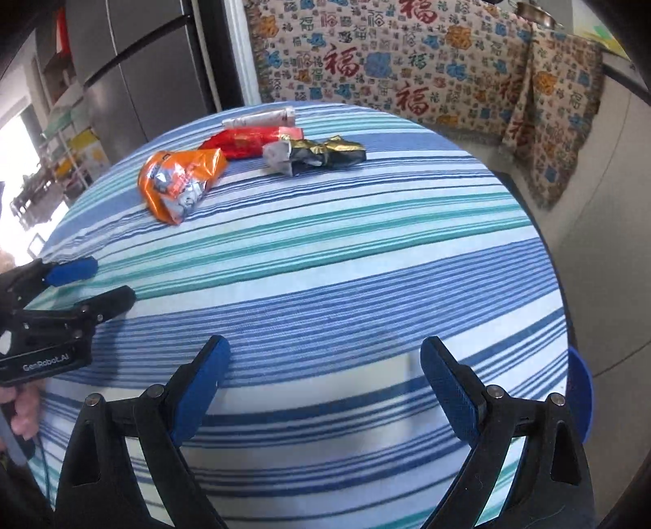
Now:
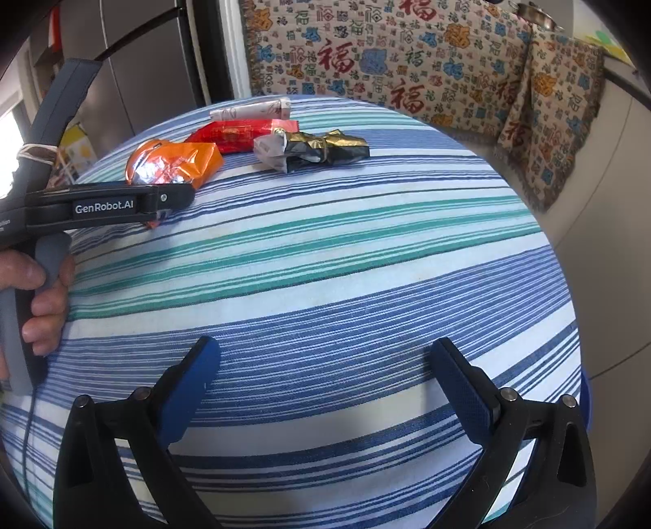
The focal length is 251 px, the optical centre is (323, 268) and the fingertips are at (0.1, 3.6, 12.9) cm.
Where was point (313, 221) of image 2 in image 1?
[314, 218]
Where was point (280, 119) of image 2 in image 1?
[286, 126]
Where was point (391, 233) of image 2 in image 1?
[383, 227]
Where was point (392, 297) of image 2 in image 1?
[380, 280]
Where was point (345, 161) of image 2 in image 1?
[345, 164]
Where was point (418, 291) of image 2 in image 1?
[404, 276]
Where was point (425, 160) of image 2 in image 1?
[419, 161]
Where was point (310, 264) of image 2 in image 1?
[310, 253]
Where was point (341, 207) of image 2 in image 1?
[339, 205]
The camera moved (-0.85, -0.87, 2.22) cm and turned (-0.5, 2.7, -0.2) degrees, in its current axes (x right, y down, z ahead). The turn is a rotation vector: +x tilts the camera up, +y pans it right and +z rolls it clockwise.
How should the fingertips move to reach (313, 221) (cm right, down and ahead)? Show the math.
In image 1: (314, 218)
Lens distortion: small
With the camera's turn undone = (314, 218) rotated by (0.5, -2.7, 0.2) degrees = (302, 216)
Parallax in x = 302 - 313 = -11 px
Pixels from centre = 302 - 323 = -21 px
Depth = (focal length * move right - pixels from centre * move ahead) / parallax = (251 * (-0.85) - (-21) * 2.22) / (-11) = (-213.35 - (-46.62)) / (-11) = -166.73 / (-11) = 15.2 cm
Right of the camera = (x - centre x) * depth / focal length = (313 - 323) * 15.2 / 251 = -0.6 cm
Down from the camera = (y - centre y) * depth / focal length = (221 - 268) * 15.2 / 251 = -2.8 cm
From the fingertips = (right, down, depth) - fingertips = (-0.6, -2.8, 15.2) - (0.1, 3.6, 12.9) = (-0.7, -6.4, 2.3) cm
Between the fingers? no
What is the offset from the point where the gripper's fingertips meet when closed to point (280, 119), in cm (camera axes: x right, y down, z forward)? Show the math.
In image 1: (286, 126)
Lens distortion: too large to triangulate
Estimated depth ≈ 20.9 cm
Right of the camera ≈ -4.2 cm
Down from the camera ≈ -14.4 cm
From the fingertips = (right, down, depth) - fingertips = (-4.2, -14.4, 20.9) - (0.1, 3.6, 12.9) = (-4.3, -18.0, 8.0) cm
Between the fingers? no
